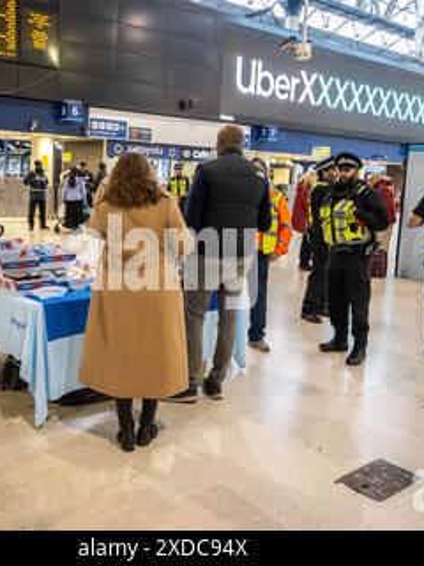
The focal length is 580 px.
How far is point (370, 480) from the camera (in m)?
2.533
